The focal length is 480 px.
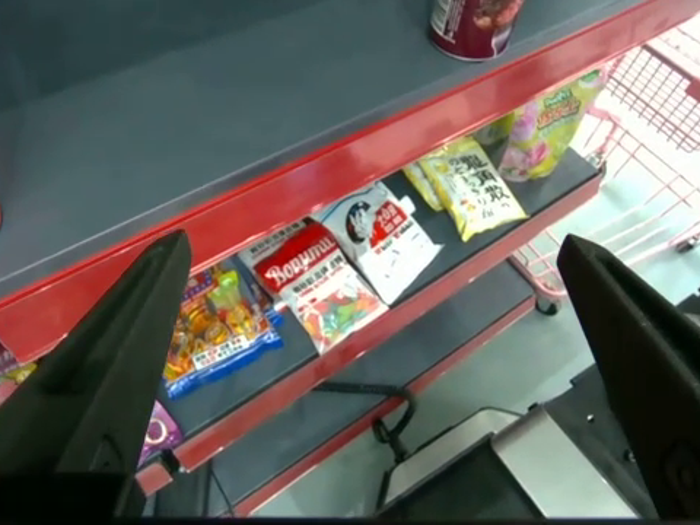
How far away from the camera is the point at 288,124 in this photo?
1.092ft

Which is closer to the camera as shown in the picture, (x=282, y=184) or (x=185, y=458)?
(x=282, y=184)

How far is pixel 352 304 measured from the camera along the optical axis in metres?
0.714

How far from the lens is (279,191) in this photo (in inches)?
12.39

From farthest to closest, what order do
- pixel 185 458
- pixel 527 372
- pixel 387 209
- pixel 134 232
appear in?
pixel 527 372, pixel 387 209, pixel 185 458, pixel 134 232

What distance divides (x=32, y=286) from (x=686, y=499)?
29.3 cm

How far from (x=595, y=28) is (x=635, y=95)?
19.62 inches

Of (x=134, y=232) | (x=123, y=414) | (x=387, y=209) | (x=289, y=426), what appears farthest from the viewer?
(x=289, y=426)

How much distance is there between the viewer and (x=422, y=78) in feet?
1.204

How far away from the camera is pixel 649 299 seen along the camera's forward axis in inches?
3.91

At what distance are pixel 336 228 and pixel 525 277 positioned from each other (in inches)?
27.67

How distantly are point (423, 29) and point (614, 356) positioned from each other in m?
0.368

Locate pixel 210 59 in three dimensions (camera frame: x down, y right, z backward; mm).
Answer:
(-157, -108, -369)

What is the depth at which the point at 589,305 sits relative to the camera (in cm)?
11.2

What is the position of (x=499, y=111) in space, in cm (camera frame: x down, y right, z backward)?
(-12.6, 12.4, -40.2)

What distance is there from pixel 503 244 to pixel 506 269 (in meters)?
0.451

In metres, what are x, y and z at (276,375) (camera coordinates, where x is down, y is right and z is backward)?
(0.158, -0.103, -0.661)

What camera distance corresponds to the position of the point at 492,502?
0.283 m

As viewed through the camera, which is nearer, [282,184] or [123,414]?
[123,414]

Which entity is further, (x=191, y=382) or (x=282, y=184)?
(x=191, y=382)

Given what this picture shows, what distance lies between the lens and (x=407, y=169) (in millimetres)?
852

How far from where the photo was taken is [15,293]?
0.840ft

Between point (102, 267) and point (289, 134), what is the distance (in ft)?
0.480
